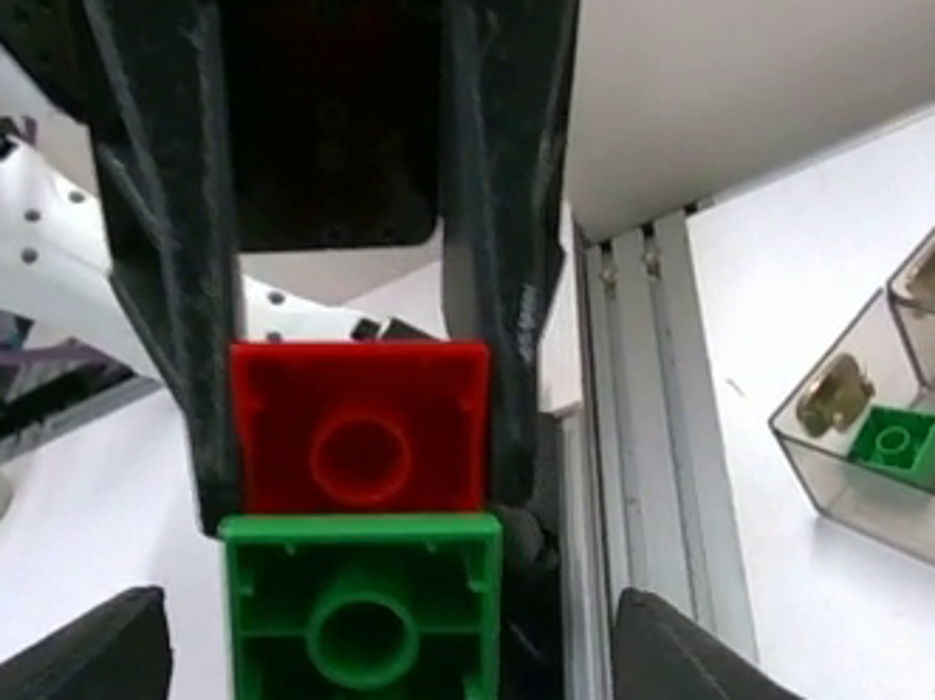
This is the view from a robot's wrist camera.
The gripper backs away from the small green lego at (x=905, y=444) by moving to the left.
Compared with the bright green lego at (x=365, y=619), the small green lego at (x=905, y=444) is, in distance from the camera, farther.
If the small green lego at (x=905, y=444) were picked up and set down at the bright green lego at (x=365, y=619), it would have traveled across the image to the left.
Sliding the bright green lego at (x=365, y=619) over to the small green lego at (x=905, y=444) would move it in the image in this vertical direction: up.
